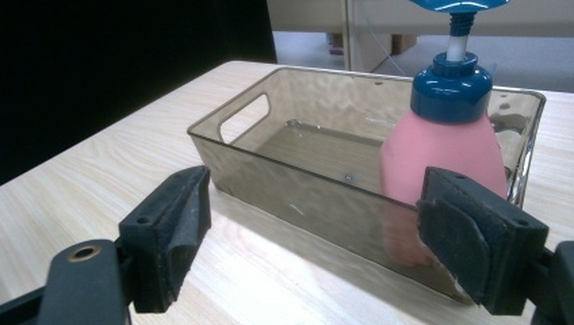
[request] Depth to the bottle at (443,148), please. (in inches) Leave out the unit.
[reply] 6.0
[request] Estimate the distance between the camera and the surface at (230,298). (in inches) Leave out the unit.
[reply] 8.8
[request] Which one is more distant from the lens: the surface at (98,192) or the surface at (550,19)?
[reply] surface at (550,19)
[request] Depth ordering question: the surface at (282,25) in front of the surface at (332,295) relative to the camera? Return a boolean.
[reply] false
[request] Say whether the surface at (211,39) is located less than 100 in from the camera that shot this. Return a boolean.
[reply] true
